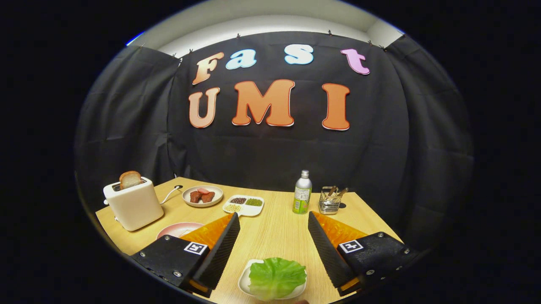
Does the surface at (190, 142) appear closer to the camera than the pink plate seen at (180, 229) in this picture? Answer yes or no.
No
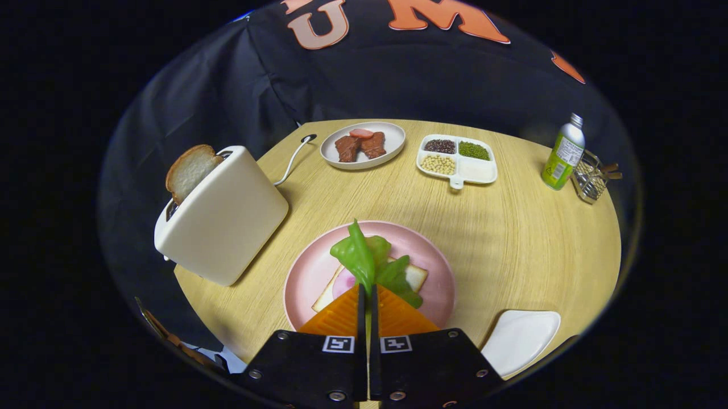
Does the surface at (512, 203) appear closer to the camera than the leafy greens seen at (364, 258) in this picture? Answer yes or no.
No
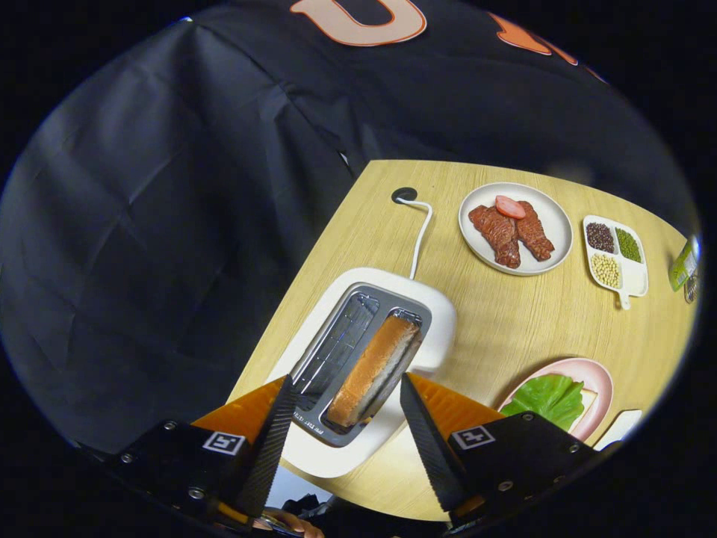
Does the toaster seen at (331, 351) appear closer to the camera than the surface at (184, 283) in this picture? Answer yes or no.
Yes
